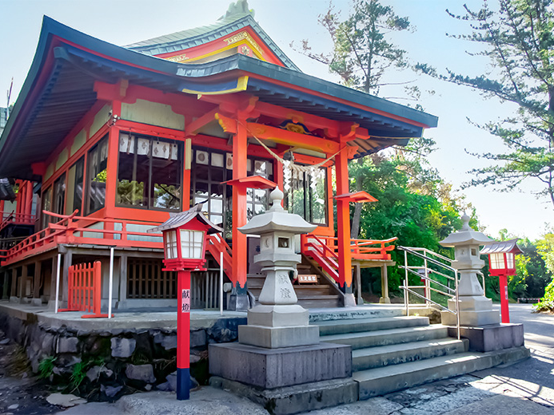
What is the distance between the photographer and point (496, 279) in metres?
27.9

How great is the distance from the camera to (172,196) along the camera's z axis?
409 inches

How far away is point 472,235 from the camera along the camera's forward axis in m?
8.32

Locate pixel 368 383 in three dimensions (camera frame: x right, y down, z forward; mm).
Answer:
(1151, 2210, 5526)

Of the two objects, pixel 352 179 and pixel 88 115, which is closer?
pixel 88 115

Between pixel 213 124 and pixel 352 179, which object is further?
pixel 352 179

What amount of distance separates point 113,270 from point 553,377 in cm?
801

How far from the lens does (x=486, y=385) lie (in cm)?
638

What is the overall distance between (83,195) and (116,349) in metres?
6.27

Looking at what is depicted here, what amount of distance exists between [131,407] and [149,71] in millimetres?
6217

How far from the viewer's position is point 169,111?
33.8 ft

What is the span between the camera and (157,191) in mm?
10301

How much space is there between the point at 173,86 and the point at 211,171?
264cm

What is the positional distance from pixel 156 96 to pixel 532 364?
9146 millimetres

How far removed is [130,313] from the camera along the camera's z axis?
302 inches

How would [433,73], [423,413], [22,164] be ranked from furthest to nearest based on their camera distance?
[433,73]
[22,164]
[423,413]

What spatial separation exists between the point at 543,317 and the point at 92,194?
14194 mm

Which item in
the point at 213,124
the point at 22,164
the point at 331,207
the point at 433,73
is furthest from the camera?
the point at 433,73

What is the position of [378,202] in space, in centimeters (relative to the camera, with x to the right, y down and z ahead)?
(496, -26, 2160)

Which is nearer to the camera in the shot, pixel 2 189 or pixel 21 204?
pixel 2 189

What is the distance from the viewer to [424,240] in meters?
21.1

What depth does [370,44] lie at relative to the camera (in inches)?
882

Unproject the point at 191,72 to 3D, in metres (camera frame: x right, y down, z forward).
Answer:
(-1.65, -2.61, 8.38)
